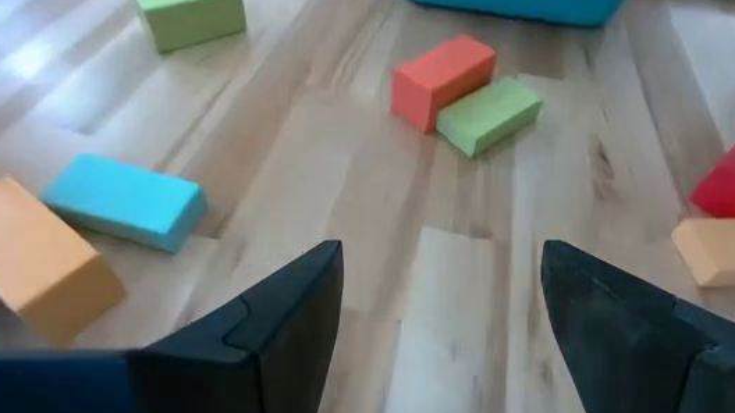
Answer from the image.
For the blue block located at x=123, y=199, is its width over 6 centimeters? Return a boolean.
false
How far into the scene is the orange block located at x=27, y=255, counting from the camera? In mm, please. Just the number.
158
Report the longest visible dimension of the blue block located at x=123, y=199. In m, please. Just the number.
0.064
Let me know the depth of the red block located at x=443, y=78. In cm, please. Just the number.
24.9
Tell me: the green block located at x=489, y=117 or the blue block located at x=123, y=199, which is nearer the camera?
blue block
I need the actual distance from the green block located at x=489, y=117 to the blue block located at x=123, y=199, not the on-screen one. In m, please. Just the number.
0.184
